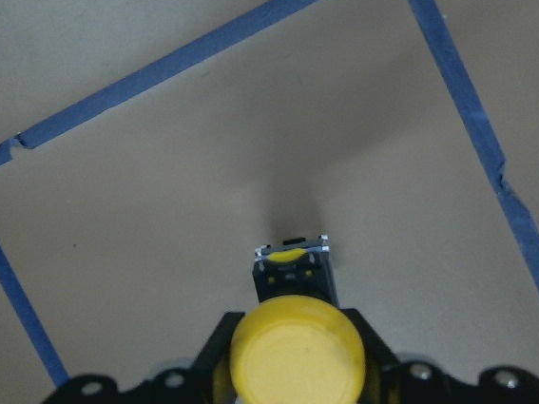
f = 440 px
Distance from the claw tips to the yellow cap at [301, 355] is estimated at 25 millimeters.
